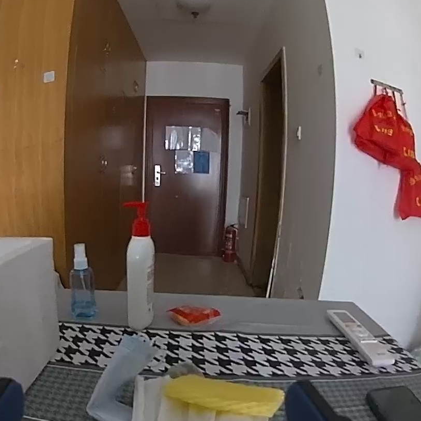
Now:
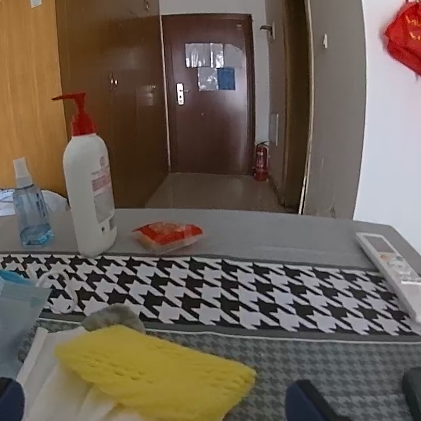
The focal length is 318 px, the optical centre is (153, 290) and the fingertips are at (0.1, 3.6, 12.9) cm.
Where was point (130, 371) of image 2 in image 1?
[219, 395]
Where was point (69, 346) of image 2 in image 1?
[170, 385]
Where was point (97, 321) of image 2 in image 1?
[176, 372]
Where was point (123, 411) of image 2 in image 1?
[222, 414]
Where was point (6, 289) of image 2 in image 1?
[136, 346]
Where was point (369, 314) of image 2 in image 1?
[340, 364]
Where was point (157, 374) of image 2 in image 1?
[237, 394]
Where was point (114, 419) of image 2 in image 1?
[220, 417]
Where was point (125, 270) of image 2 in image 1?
[169, 341]
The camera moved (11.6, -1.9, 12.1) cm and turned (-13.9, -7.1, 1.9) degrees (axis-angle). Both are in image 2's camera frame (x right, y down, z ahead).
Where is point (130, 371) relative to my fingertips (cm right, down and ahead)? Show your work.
In image 1: (219, 395)
Lens distortion: small
Corrected for the turn = (219, 395) rotated by (13.9, 7.1, -1.9) degrees = (259, 314)
Shift in x = 259 − 130 = 129 px
Pixels from centre = 259 − 153 = 106 px
Depth = (focal length × move right − pixels from centre × move ahead) / shift = (318 × 11.6 − 106 × 12.1) / 129 = (3688.8 − 1282.6) / 129 = 2406.2 / 129 = 18.7 cm
Right of the camera = (x − centre x) × depth / focal length = (130 − 153) × 18.7 / 318 = -1.4 cm
Down from the camera = (y − centre y) × depth / focal length = (371 − 290) × 18.7 / 318 = 4.8 cm
From the fingertips = (right, down, depth) − fingertips = (-1.4, 4.8, 18.7) − (0.1, 3.6, 12.9) = (-1.5, 1.2, 5.8) cm
Between the fingers? no
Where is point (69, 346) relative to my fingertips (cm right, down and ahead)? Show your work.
In image 1: (170, 385)
Lens distortion: small
Corrected for the turn = (170, 385) rotated by (13.9, 7.1, -1.9) degrees = (210, 305)
Shift in x = 210 − 69 = 141 px
Pixels from centre = 210 − 153 = 57 px
Depth = (focal length × move right − pixels from centre × move ahead) / shift = (318 × 11.6 − 57 × 12.1) / 141 = (3688.8 − 689.7) / 141 = 2999.1 / 141 = 21.3 cm
Right of the camera ≈ -5.8 cm
Down from the camera ≈ 3.9 cm
From the fingertips = (right, down, depth) − fingertips = (-5.8, 3.9, 21.3) − (0.1, 3.6, 12.9) = (-5.9, 0.3, 8.4) cm
Between the fingers? no
